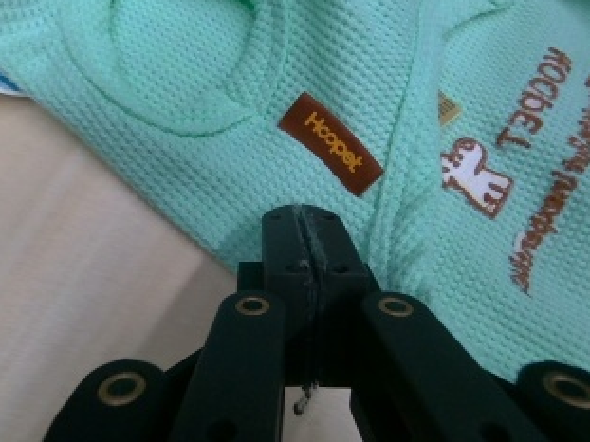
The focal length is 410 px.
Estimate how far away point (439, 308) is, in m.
0.104
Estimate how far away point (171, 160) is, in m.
0.118
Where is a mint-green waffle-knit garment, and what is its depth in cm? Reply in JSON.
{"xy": [505, 226], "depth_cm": 12.3}
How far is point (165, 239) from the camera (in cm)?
11.3
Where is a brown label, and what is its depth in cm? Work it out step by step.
Position in the image: (310, 124)
Endpoints: (290, 106), (373, 181)
Apparent size = √((373 - 290)² + (181 - 106)²) = 112 px
Actual size ≈ 3.4 cm
Distance = focal length · actual size / apparent size = 410 · 3.4 / 112 = 12.4 cm
